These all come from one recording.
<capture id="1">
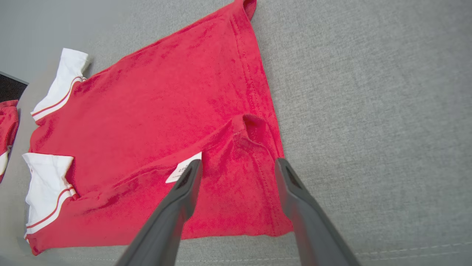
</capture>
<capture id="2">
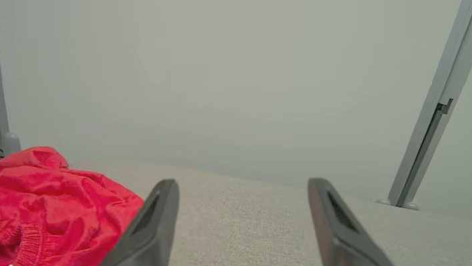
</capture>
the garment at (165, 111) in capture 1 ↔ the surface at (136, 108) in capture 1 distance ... 46 mm
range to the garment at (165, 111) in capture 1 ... 195 mm
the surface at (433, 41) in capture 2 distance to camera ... 648 mm
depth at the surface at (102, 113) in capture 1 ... 237 mm
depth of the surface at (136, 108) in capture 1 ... 212 mm
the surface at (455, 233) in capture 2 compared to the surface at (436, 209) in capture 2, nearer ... the surface at (455, 233) in capture 2
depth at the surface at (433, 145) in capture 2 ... 722 mm
